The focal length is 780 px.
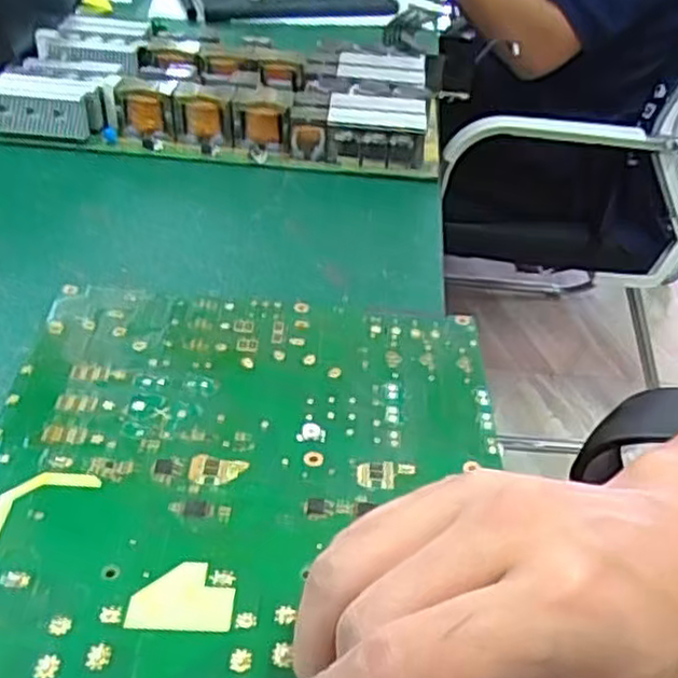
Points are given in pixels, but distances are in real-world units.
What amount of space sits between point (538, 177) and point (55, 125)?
787 mm

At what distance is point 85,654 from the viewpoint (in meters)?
0.228

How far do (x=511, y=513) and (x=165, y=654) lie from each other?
11.8cm

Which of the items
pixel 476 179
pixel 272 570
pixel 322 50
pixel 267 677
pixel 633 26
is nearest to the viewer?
pixel 267 677

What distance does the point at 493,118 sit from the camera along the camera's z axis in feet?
3.695

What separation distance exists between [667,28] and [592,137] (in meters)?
0.161

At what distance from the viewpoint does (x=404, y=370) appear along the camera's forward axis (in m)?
0.347

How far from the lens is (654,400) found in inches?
22.92

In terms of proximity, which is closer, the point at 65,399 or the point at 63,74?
the point at 65,399

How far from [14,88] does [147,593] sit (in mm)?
439

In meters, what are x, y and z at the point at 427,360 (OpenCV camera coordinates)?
(0.040, 0.010, 0.354)

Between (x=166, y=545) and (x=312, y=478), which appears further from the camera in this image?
(x=312, y=478)

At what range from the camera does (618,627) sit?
16.3 centimetres

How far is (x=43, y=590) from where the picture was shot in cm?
24.6

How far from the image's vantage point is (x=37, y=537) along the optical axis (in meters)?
0.262

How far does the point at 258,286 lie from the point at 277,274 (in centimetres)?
1.6

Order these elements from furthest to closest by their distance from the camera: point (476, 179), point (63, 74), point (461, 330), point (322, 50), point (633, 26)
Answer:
point (476, 179)
point (633, 26)
point (322, 50)
point (63, 74)
point (461, 330)

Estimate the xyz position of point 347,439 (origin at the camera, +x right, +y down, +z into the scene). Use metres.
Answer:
(0.004, 0.040, 0.309)

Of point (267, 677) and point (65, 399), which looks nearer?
point (267, 677)

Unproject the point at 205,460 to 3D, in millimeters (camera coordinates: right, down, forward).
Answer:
(-50, 46, 295)

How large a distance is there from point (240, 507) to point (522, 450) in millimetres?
1208

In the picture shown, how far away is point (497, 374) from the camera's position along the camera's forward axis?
159.4 centimetres

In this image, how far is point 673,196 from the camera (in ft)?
3.890
